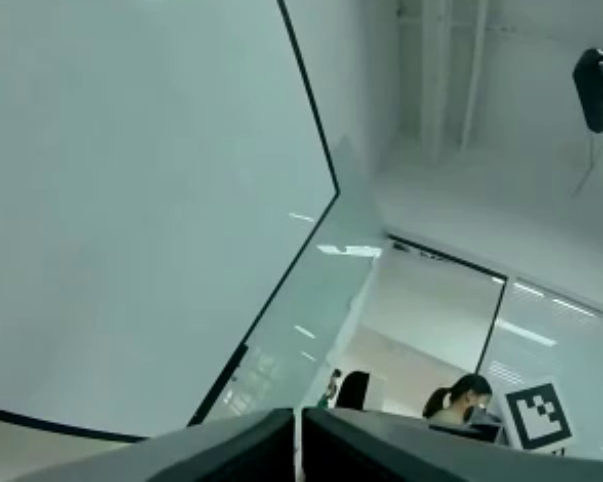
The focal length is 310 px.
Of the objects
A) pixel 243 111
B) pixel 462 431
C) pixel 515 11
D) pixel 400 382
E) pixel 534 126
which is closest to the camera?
pixel 462 431

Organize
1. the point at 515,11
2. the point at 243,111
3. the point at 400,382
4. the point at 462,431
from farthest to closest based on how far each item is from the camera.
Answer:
1. the point at 400,382
2. the point at 515,11
3. the point at 243,111
4. the point at 462,431

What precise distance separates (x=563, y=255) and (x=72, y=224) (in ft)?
8.71

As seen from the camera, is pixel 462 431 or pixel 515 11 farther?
pixel 515 11

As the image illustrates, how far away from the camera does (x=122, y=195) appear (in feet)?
1.39

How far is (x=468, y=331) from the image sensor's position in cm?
278.0

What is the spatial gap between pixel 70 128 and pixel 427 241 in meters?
2.14

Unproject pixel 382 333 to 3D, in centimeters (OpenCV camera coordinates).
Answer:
(81.5, 91.9, 296.1)

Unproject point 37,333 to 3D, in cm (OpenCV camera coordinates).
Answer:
(-38.4, 13.1, 35.5)

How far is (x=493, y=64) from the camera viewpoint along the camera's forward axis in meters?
1.92

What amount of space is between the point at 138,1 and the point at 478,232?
2.35 metres

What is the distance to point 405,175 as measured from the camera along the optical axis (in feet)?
8.25

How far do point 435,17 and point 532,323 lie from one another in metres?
2.07

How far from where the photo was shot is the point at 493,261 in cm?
193.8

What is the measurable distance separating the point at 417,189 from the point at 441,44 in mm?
1098

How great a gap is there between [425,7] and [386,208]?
1.46m

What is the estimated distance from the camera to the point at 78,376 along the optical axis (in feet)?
1.39

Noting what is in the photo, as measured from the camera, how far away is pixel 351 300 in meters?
2.01

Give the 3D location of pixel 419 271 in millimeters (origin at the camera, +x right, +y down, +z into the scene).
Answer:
(1270, 323, 3206)

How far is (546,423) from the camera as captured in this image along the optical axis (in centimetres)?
19.4

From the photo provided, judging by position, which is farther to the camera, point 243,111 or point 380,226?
point 380,226

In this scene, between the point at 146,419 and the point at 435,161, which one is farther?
the point at 435,161

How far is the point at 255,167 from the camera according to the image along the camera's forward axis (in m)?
0.66
